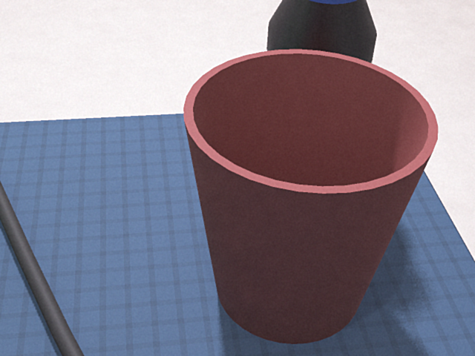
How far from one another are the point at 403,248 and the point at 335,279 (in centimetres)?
7.7

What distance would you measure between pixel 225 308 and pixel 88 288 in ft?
0.17

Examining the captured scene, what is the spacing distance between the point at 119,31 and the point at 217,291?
6.626ft

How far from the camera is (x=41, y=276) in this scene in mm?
261

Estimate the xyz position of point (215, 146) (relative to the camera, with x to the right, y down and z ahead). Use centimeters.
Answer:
(-0.8, -1.1, 24.6)

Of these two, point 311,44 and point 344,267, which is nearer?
point 344,267

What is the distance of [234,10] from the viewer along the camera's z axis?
2335mm

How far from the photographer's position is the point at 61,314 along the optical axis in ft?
0.81

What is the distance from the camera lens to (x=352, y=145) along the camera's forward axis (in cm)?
25.8

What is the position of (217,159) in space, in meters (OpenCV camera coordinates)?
(-0.006, -0.005, 0.198)

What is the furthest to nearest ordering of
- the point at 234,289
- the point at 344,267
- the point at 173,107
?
1. the point at 173,107
2. the point at 234,289
3. the point at 344,267

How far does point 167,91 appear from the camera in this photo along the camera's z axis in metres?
1.93

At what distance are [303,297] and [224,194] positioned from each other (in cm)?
4.7

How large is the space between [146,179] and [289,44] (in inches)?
3.65

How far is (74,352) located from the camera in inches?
9.24

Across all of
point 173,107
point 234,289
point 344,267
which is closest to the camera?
point 344,267

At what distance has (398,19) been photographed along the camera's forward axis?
91.57 inches

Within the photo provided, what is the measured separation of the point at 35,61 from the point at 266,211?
1951 millimetres

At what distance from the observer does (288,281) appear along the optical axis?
0.723ft

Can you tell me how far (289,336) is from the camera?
0.805 feet

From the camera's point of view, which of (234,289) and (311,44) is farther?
(311,44)

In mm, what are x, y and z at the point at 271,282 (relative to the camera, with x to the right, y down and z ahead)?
(11, 34, 223)

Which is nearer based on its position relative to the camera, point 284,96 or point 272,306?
point 272,306
